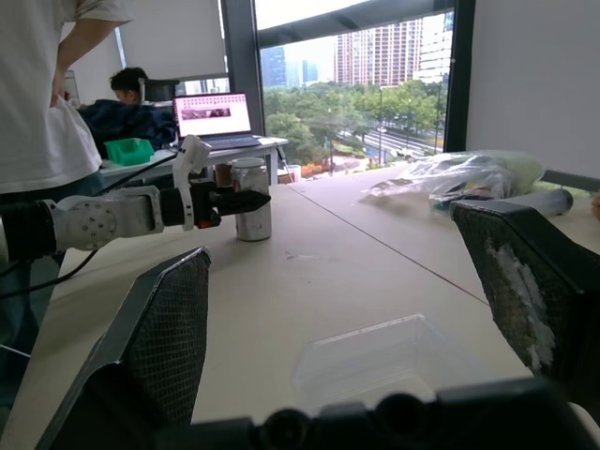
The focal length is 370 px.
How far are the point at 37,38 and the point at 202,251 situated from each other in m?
1.083

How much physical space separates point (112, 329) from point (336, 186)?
0.708 meters

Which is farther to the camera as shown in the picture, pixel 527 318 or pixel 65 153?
pixel 65 153

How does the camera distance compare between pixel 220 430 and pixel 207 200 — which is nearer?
pixel 220 430

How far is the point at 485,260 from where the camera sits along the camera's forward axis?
85 millimetres

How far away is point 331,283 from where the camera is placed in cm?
40.1

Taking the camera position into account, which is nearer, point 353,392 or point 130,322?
point 130,322

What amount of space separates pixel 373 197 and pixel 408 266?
0.264 metres

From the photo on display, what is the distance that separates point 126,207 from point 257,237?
0.172 m

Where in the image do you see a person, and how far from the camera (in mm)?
(57, 94), 955 mm

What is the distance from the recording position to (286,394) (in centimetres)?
25.5

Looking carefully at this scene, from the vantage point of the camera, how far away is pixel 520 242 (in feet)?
0.230

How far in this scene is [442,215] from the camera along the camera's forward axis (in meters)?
0.574

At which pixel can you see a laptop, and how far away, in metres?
(216, 117), 1.692 metres

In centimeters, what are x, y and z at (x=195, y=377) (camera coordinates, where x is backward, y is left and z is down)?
(-7.9, 2.2, 3.4)

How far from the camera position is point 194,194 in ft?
1.472

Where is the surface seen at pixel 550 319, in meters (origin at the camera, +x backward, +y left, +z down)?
(-0.063, -0.045, 0.017)

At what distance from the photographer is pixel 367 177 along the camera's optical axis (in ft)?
2.631

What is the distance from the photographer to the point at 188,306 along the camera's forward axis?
85 millimetres
